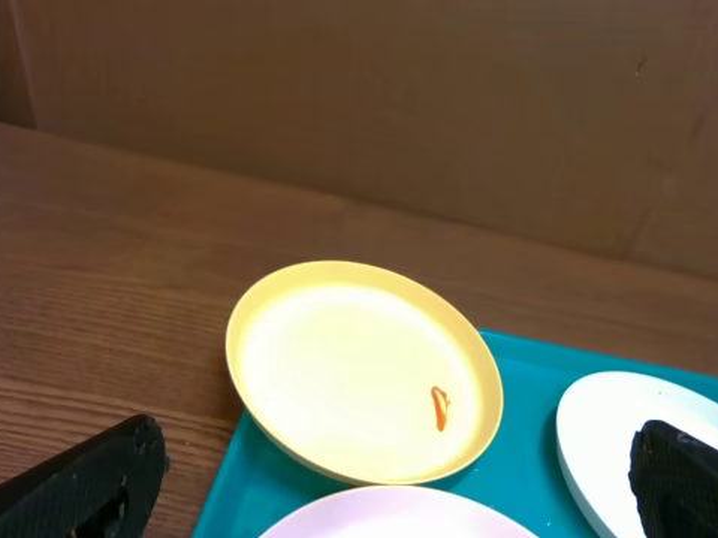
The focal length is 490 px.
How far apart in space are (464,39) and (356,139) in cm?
16.3

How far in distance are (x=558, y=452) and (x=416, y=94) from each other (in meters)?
0.40

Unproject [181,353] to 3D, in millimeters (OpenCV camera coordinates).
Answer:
(-118, 57, 336)

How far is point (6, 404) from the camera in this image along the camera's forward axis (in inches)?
11.10

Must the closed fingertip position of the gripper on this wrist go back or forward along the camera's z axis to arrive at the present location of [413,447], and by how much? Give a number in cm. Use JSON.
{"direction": "forward", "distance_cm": 20.0}

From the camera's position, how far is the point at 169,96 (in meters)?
0.58

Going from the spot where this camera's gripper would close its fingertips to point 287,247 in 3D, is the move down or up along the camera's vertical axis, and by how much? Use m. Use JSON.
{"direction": "up", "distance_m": 0.055}

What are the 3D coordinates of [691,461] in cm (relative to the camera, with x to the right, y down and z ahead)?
(5.4, 3.1, 7.3)

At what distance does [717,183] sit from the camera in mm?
552

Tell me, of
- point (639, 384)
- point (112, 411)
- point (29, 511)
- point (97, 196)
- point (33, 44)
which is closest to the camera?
point (29, 511)

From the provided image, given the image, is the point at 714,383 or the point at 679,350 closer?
the point at 714,383

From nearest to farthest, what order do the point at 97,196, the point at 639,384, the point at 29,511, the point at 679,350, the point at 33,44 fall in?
1. the point at 29,511
2. the point at 639,384
3. the point at 679,350
4. the point at 97,196
5. the point at 33,44

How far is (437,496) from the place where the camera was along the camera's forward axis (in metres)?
0.25

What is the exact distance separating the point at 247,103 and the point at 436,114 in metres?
0.22

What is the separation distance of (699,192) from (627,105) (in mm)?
154

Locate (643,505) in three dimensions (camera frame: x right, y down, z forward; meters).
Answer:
(0.054, 0.045, 0.088)

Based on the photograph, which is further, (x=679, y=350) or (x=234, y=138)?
(x=234, y=138)

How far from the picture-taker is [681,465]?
0.08m

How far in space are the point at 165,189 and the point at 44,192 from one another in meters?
0.11

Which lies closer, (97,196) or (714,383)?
(714,383)

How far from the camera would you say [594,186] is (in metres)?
0.57

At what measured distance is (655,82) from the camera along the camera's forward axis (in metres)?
0.50

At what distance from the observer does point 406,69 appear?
0.53 meters

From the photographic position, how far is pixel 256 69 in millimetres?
554

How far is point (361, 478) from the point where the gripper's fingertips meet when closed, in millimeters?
175

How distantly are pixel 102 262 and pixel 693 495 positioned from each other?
16.78 inches

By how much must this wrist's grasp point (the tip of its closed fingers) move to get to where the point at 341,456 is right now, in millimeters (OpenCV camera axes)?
(-16, 74, 185)
